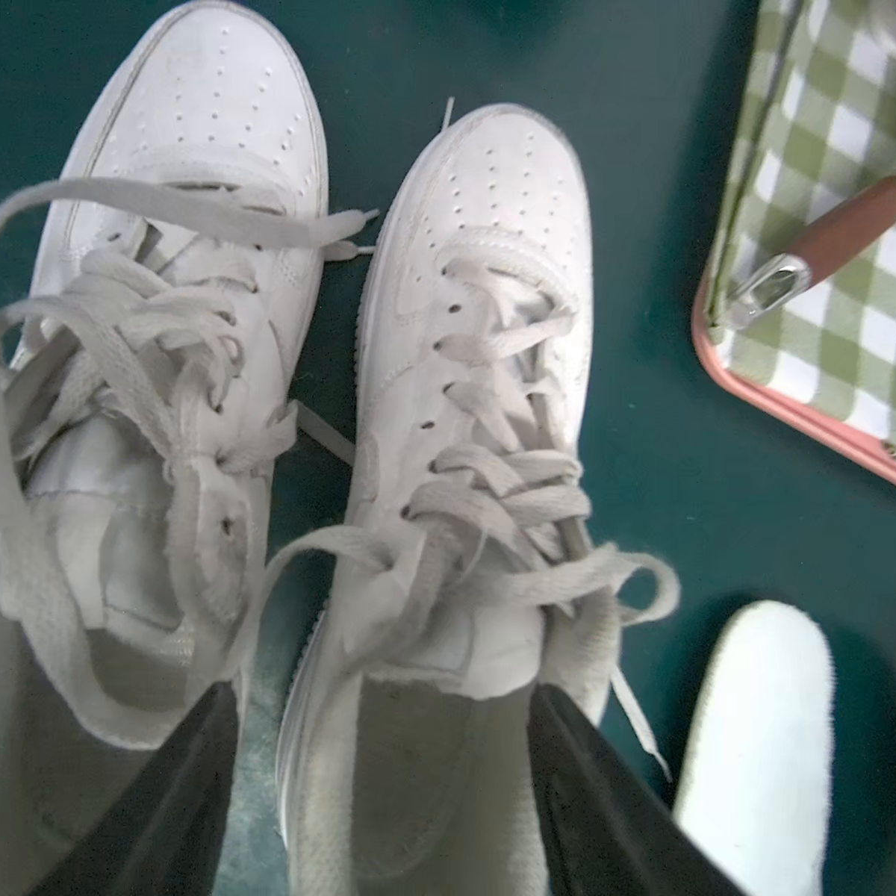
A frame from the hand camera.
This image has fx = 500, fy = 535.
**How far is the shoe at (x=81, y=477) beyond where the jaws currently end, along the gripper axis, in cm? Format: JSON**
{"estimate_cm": 3.5}

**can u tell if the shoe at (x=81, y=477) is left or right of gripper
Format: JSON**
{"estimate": "left"}

